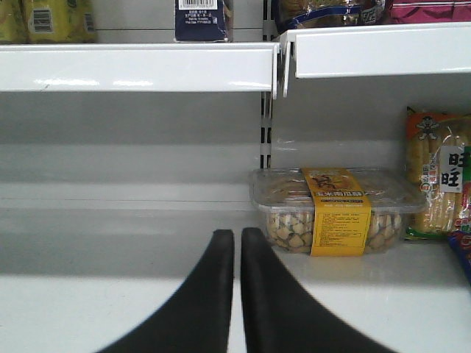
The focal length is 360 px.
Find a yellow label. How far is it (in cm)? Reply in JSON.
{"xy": [335, 210], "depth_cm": 48.3}
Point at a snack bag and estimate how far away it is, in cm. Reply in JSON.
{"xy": [437, 176], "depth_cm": 55.4}
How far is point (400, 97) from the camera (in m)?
0.590
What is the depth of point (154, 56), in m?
0.252
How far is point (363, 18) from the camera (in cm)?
41.2
